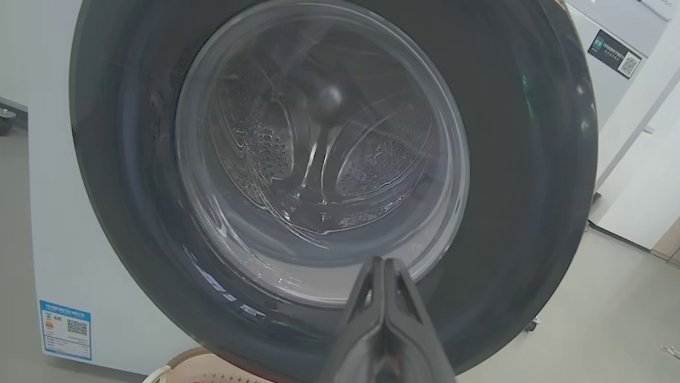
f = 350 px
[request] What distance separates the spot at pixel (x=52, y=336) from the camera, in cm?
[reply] Approximately 50.2 cm
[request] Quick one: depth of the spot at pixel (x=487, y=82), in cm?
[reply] Approximately 28.7 cm
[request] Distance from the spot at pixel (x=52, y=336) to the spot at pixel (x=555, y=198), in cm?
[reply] Approximately 65.5 cm
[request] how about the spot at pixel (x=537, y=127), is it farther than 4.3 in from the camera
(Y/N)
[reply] Y
